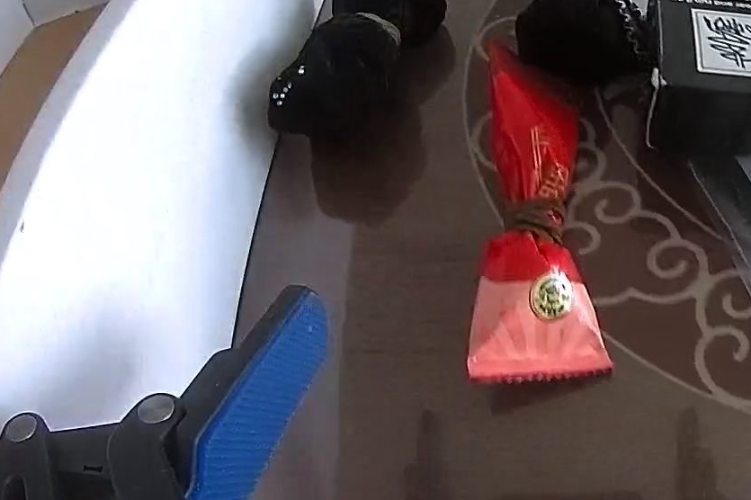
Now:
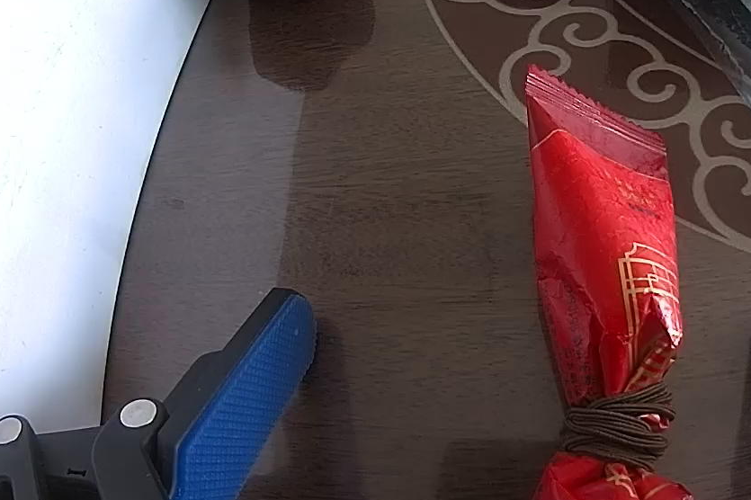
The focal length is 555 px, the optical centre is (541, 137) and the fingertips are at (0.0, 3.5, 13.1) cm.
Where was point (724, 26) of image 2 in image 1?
[731, 205]
